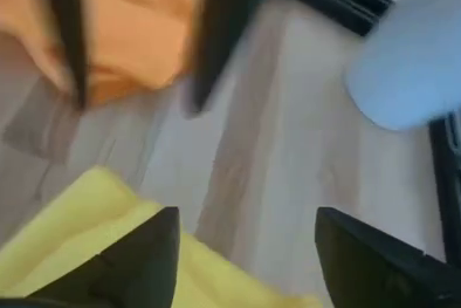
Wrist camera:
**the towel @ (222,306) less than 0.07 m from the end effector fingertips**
No.

